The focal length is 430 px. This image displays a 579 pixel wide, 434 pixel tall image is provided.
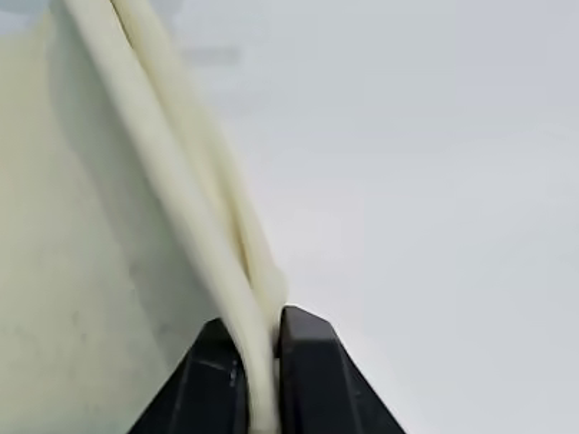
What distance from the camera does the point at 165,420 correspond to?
57mm

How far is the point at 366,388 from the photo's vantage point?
0.062 meters

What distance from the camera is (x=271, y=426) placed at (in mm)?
63

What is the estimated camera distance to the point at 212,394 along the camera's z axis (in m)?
0.060

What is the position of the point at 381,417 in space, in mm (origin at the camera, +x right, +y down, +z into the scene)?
(13, 29, 60)

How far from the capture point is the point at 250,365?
67 millimetres

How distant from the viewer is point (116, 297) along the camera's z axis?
10.9 centimetres

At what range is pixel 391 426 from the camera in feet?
0.194

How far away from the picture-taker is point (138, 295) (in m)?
0.108

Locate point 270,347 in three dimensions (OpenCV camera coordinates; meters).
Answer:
(-0.003, 0.023, 0.073)

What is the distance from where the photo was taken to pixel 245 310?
0.252 feet
